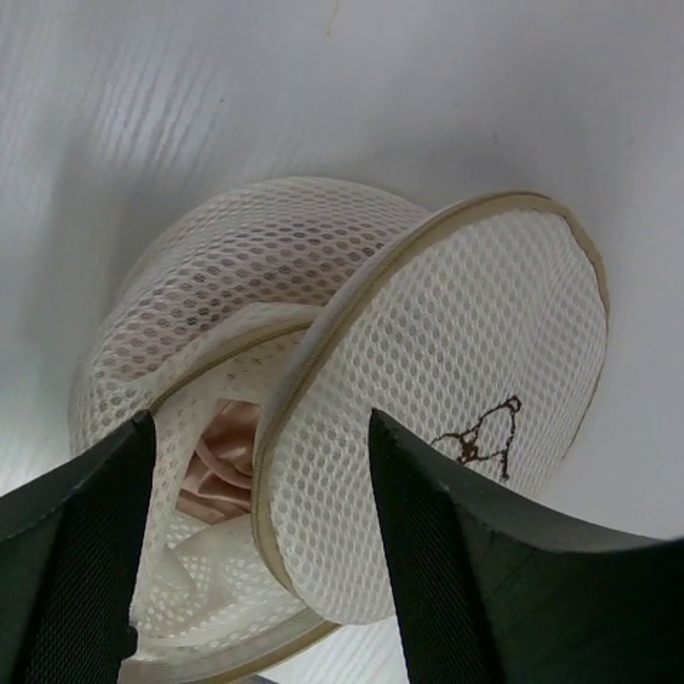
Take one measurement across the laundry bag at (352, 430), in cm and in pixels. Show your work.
True size ≈ 16.3 cm
Endpoints: (299, 179), (392, 614)
Size in the image = sqrt((392 - 299)^2 + (614 - 179)^2) = 445 px
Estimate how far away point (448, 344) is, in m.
0.177
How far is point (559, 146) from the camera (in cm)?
20.7
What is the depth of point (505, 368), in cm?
19.3
